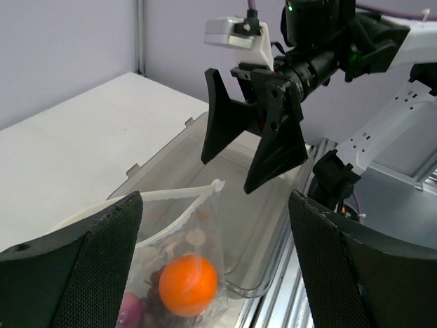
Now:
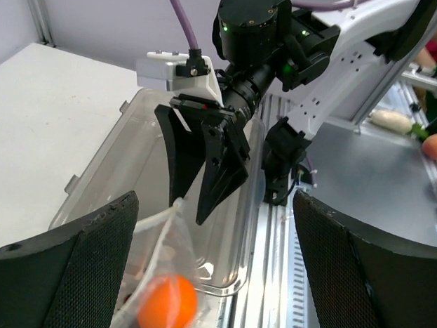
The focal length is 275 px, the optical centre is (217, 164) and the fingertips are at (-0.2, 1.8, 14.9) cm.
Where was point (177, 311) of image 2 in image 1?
[196, 283]
